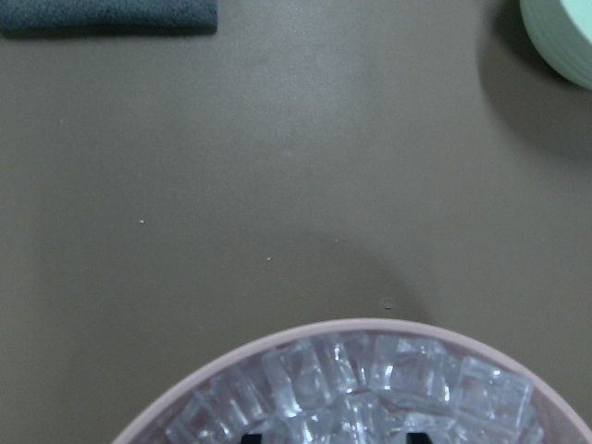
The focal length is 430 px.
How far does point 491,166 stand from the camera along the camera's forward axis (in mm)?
261

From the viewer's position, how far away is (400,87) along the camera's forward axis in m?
0.259

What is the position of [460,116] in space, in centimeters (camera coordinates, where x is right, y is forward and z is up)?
(10.0, 26.2, 6.4)

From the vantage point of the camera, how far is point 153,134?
23.5 cm

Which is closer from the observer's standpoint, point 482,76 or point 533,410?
point 533,410

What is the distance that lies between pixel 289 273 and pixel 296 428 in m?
0.085

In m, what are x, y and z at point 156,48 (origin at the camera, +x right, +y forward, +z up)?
(-0.079, 0.241, 0.097)

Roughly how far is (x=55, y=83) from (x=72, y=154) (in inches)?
1.61

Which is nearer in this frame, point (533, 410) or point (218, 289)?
point (533, 410)

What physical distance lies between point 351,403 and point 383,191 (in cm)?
12.3

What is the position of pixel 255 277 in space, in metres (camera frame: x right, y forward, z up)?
(-0.023, 0.233, -0.031)

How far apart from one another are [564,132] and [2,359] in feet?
1.132

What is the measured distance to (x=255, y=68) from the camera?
0.248m

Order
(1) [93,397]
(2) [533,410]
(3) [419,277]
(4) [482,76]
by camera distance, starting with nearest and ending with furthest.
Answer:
(2) [533,410], (1) [93,397], (3) [419,277], (4) [482,76]

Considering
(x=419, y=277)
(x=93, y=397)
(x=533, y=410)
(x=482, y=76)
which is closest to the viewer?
(x=533, y=410)

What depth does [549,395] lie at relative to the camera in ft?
0.750

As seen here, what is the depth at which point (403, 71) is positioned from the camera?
26.1cm

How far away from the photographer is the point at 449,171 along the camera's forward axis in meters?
0.257

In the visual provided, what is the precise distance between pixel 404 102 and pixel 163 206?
15.4cm

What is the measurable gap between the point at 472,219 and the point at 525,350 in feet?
0.268

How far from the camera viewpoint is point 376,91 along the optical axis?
10.11 inches

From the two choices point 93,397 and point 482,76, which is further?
point 482,76

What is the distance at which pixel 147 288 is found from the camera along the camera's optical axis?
0.225 m
